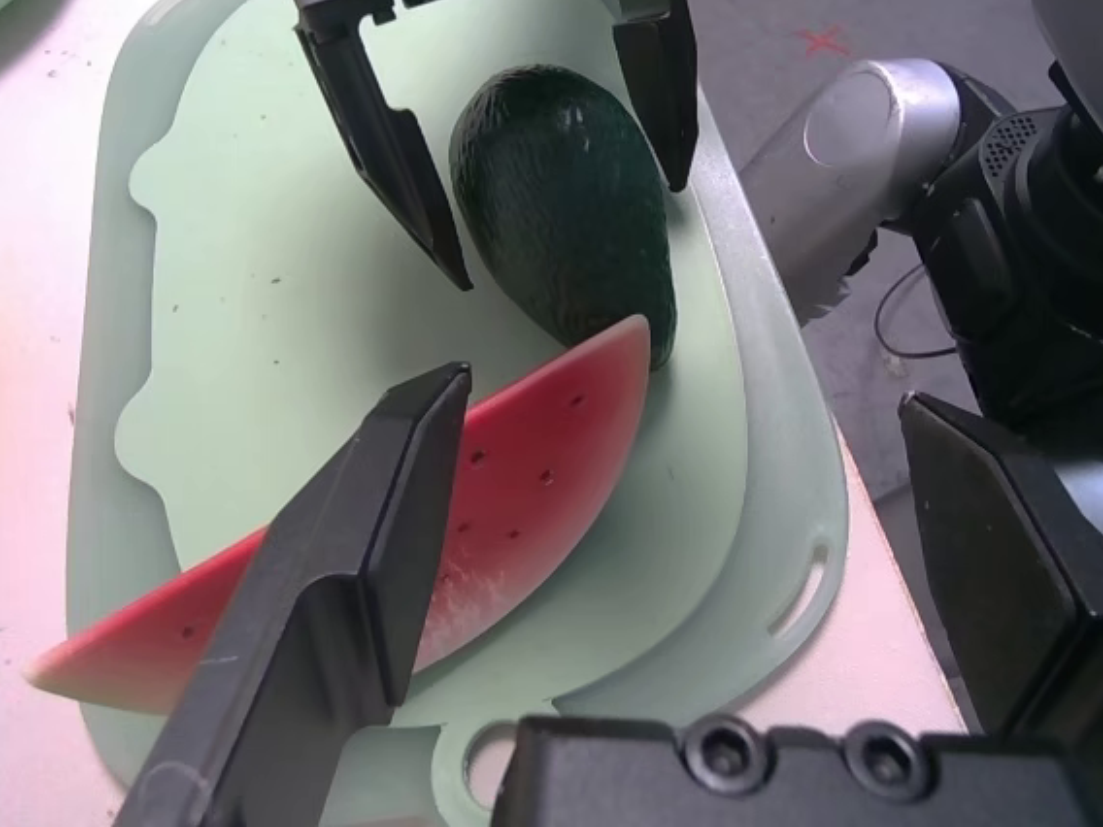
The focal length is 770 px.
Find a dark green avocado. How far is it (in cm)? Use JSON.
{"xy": [556, 181], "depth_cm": 21.1}
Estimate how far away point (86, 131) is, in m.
0.27
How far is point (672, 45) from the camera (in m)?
0.24
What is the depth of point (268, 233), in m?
0.26
